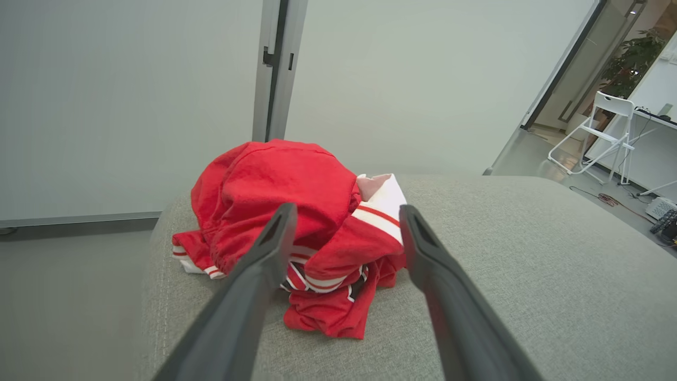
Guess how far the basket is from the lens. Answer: No basket visible.
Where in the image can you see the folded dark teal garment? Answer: Folded dark teal garment not found.
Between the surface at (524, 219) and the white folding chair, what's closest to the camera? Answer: The surface at (524, 219).
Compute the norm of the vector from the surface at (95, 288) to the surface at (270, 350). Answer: 55.6 centimetres.
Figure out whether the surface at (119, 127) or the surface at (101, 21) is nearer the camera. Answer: The surface at (101, 21).
